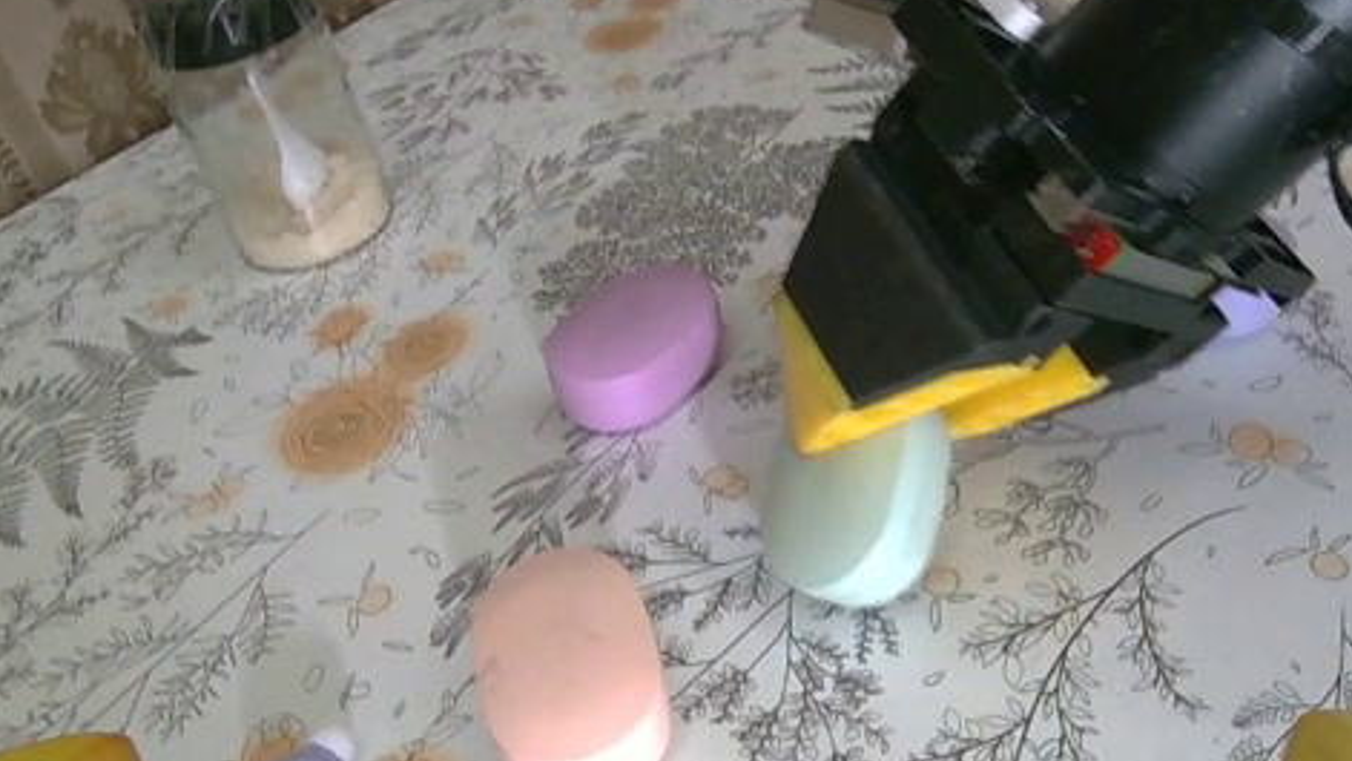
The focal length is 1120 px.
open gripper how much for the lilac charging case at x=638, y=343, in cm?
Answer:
5.8 centimeters
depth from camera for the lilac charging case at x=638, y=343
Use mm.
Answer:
325 millimeters
